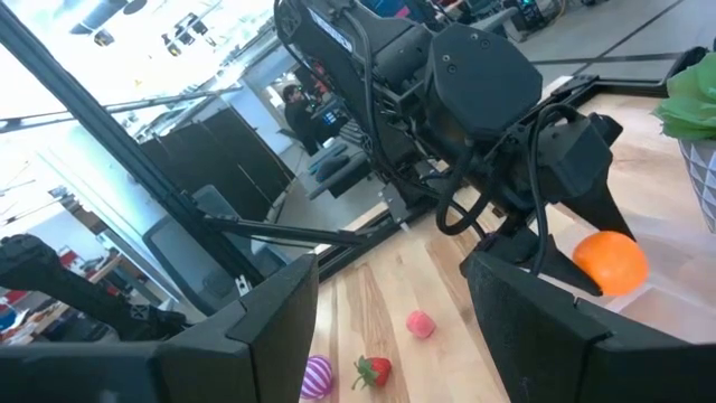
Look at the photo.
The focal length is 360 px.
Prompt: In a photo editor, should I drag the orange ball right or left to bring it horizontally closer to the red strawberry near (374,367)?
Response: left

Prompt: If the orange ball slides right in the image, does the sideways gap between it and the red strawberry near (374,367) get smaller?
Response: no

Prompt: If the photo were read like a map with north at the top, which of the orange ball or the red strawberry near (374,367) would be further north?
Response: the orange ball

